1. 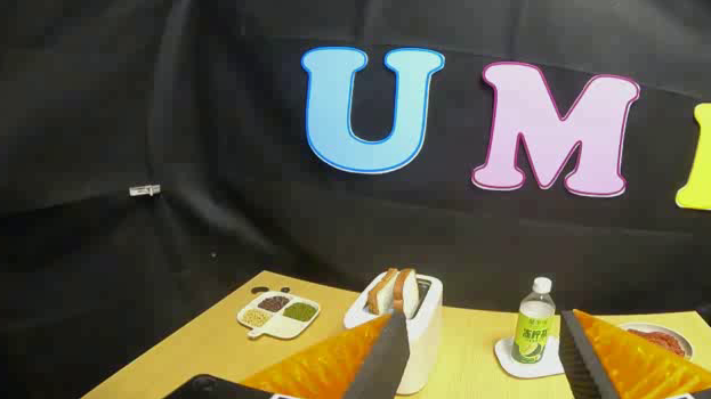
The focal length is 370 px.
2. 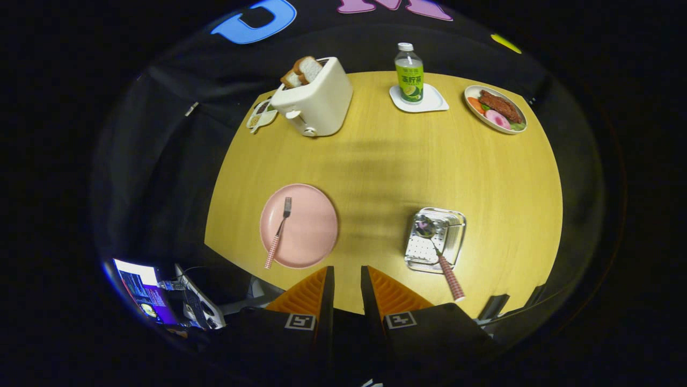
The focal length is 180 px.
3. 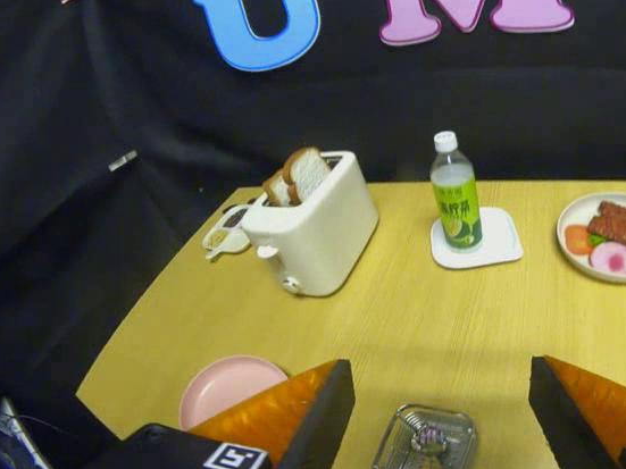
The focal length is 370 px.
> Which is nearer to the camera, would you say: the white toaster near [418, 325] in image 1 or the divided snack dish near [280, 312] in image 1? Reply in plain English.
Between the divided snack dish near [280, 312] in image 1 and the white toaster near [418, 325] in image 1, the nearer to the camera turns out to be the white toaster.
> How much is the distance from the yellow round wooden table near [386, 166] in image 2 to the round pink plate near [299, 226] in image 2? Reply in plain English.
The yellow round wooden table near [386, 166] in image 2 and the round pink plate near [299, 226] in image 2 are 24cm apart.
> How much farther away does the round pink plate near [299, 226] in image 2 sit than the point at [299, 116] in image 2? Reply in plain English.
Relative to the camera, the round pink plate near [299, 226] in image 2 is deeper than the point at [299, 116] in image 2 by 6cm.
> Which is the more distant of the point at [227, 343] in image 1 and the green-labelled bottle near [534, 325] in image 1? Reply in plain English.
Of the point at [227, 343] in image 1 and the green-labelled bottle near [534, 325] in image 1, the one farther from the camera is the point at [227, 343] in image 1.
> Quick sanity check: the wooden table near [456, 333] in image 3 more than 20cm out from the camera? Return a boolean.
True
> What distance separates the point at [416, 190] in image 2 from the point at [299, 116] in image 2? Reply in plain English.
The real-world distance between the point at [416, 190] in image 2 and the point at [299, 116] in image 2 is approximately 30cm.
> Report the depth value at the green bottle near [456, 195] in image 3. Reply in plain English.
The green bottle near [456, 195] in image 3 has a depth from the camera of 46cm.
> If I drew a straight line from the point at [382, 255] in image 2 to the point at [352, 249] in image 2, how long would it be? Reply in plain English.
The point at [382, 255] in image 2 and the point at [352, 249] in image 2 sit about 6cm from each other.
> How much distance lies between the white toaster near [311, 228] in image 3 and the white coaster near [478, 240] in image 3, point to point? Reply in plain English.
In the real scene, the white toaster near [311, 228] in image 3 and the white coaster near [478, 240] in image 3 are separated by 25cm, point to point.
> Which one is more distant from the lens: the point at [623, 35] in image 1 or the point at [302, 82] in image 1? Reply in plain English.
Measured from the camera, the farther of the point at [623, 35] in image 1 and the point at [302, 82] in image 1 is the point at [302, 82] in image 1.
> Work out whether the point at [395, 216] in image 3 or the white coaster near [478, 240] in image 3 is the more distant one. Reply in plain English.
Of the two, the point at [395, 216] in image 3 and the white coaster near [478, 240] in image 3, the farther is the point at [395, 216] in image 3.
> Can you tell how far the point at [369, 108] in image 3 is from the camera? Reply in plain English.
The distance from the camera to the point at [369, 108] in image 3 is 72cm.
